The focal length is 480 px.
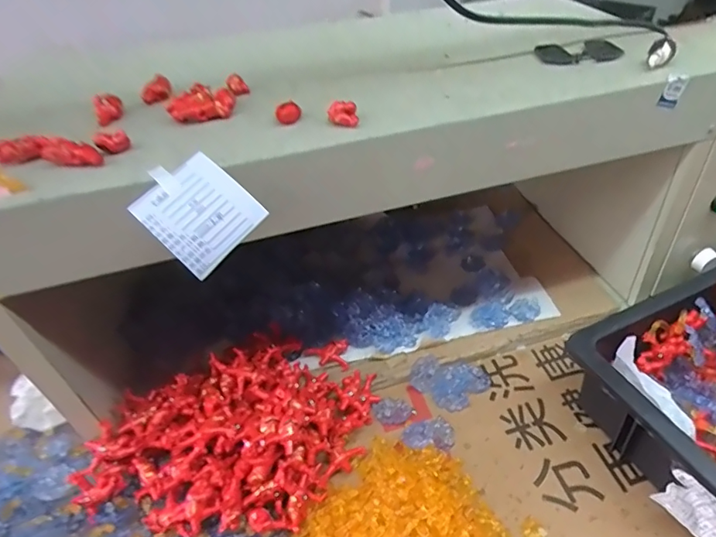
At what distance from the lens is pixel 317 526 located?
39.6 centimetres

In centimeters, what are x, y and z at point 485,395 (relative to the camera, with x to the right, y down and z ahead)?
(13.3, 13.2, 48.5)

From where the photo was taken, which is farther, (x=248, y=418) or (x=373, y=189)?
(x=248, y=418)

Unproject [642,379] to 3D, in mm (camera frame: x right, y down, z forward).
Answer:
(226, 88, 363)

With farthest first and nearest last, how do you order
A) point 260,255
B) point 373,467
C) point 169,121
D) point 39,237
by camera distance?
point 260,255 > point 373,467 > point 169,121 > point 39,237

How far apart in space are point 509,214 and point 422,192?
1.160 ft

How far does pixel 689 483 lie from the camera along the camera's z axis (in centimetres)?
33.3

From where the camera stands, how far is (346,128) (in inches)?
13.48

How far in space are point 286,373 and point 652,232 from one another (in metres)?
0.400

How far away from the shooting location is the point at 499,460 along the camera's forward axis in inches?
17.01

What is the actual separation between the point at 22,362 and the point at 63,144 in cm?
16.8

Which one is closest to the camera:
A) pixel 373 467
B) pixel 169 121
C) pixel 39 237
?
pixel 39 237

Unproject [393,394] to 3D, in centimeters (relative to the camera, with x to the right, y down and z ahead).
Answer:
(3.9, 13.2, 49.8)

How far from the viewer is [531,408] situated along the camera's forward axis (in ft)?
1.534

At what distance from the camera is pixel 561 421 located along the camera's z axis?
1.487ft

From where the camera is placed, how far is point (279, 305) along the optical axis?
55.6 cm

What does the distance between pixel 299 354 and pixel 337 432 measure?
10.3 cm

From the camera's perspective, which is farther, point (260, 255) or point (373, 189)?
point (260, 255)

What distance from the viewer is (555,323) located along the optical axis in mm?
531

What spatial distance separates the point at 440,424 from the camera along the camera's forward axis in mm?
461

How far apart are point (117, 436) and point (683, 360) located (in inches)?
20.37

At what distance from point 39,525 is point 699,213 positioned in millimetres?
668
